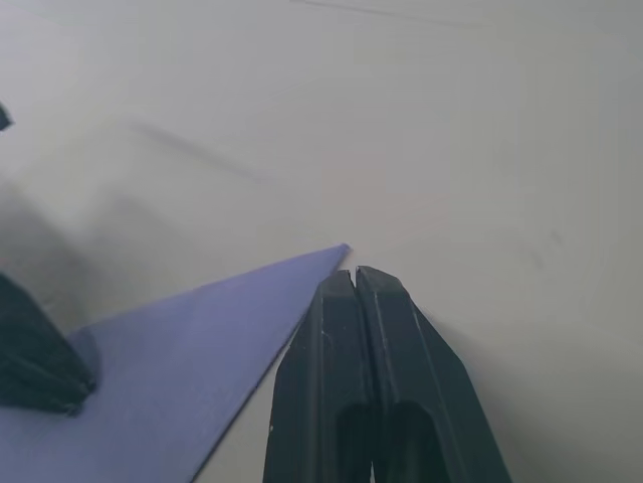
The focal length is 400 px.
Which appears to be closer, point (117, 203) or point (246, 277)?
point (246, 277)

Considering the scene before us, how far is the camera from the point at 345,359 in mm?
62

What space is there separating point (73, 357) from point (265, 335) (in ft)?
0.18

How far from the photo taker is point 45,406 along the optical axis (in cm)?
10.4

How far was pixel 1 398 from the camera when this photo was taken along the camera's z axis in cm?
10.1

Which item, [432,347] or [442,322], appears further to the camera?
[442,322]

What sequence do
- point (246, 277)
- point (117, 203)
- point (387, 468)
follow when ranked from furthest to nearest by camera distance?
point (117, 203)
point (246, 277)
point (387, 468)

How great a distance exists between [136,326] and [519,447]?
0.349 ft

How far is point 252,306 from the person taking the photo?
11.2cm

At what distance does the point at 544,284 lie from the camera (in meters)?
0.10

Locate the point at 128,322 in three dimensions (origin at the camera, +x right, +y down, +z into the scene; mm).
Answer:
(-60, 26, 121)

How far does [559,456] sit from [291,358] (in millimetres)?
59

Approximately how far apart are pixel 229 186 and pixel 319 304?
0.10m

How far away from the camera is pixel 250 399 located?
0.317ft

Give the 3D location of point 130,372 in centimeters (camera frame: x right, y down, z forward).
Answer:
(-5.4, 3.8, 10.9)

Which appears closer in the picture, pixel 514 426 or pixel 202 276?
pixel 514 426

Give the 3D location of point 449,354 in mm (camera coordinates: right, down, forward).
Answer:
(21, 19, 65)

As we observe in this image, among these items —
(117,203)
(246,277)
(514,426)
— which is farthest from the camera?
(117,203)

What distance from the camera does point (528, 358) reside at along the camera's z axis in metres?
0.09

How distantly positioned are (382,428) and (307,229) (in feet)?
0.25

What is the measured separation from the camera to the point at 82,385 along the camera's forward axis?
10.7 centimetres

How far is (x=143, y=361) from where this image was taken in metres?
0.11

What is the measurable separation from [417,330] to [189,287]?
3.17 inches
